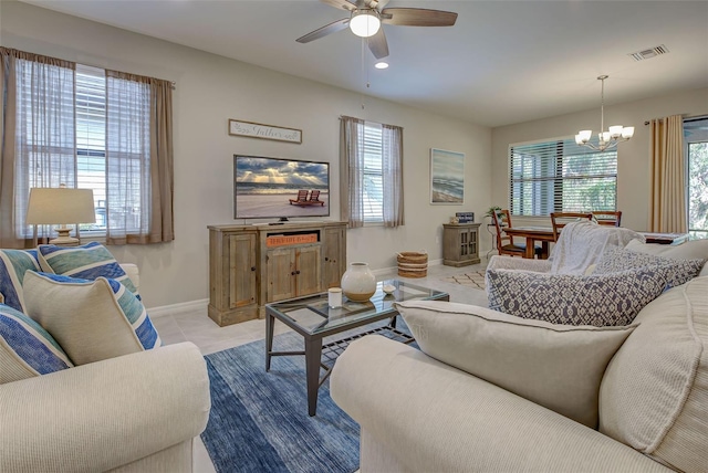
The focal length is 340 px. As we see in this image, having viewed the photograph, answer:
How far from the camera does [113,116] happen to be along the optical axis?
9.71 ft

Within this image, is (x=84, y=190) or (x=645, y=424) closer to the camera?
(x=645, y=424)

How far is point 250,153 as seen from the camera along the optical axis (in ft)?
12.4

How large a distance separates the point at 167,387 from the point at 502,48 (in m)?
3.92

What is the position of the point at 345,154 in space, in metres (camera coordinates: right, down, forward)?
(-0.11, -1.11, 4.53)

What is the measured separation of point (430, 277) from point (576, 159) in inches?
135

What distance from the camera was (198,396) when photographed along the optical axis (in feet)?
2.86

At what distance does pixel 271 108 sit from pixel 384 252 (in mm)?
2595

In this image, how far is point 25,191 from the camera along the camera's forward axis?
2.61 metres

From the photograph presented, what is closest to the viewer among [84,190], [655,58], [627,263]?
[627,263]

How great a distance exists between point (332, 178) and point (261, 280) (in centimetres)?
179

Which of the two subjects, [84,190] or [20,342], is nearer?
[20,342]

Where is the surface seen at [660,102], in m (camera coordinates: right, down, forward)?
(4.43, -1.94, 4.84)

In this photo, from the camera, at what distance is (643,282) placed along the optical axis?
906 millimetres

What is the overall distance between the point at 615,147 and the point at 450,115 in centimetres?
263

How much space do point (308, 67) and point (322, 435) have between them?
12.1 feet

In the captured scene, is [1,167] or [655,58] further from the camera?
[655,58]

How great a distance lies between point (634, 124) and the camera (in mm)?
5094

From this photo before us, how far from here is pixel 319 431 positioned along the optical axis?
1.60 meters

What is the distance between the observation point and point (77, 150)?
284cm

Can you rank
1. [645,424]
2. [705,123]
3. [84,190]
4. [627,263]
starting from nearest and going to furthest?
[645,424]
[627,263]
[84,190]
[705,123]

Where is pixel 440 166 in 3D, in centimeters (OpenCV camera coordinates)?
(153, -124, 591)

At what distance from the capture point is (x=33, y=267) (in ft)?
4.73
